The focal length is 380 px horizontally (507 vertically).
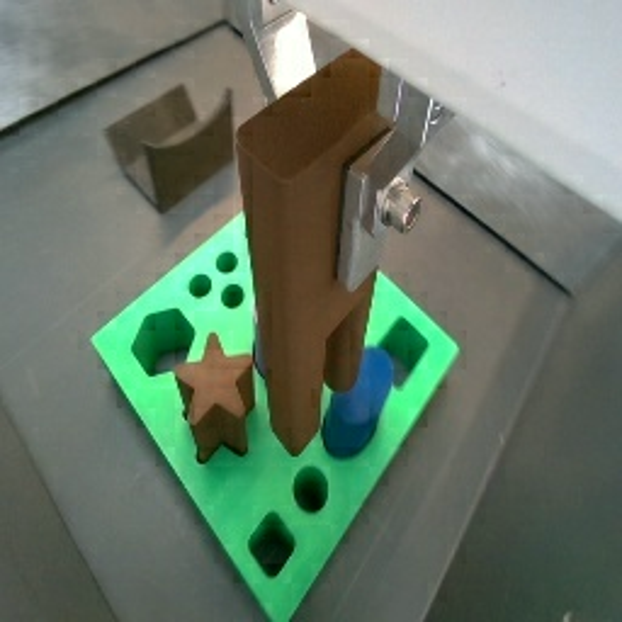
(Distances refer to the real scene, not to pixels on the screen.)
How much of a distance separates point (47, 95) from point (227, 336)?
41.4 centimetres

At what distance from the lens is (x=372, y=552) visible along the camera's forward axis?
309 mm

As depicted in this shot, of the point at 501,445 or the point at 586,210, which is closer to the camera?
the point at 501,445

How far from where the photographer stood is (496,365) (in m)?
0.398

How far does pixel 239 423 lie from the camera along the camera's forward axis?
254mm

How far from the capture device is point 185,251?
1.423ft

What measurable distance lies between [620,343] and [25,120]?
0.695 metres

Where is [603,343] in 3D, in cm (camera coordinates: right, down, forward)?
(25.8, 2.0, 32.4)

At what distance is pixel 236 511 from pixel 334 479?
72 mm

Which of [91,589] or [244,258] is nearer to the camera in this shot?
[91,589]

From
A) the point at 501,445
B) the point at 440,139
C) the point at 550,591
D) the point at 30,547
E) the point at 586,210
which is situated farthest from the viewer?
the point at 440,139

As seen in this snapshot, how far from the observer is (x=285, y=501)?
10.78 inches

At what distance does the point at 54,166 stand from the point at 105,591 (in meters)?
0.393

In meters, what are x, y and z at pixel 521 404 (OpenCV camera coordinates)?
(0.217, 0.068, 0.378)

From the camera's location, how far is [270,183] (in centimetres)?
10.7

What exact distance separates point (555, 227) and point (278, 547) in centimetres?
42.0

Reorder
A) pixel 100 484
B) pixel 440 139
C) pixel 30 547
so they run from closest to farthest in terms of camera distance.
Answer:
pixel 30 547 → pixel 100 484 → pixel 440 139

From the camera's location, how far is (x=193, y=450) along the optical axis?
11.19 inches

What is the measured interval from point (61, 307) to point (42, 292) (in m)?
0.027

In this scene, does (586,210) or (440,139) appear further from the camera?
(440,139)

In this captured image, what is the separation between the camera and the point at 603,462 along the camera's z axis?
246mm

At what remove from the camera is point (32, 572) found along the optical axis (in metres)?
0.258

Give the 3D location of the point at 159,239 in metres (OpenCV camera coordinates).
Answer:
(-0.167, -0.064, 0.439)
